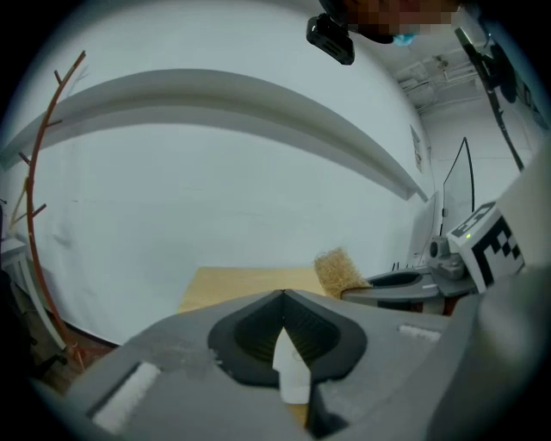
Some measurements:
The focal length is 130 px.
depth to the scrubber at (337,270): 15 cm
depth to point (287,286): 42 cm
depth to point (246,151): 47 cm
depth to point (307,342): 7 cm
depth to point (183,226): 43 cm
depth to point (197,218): 45 cm
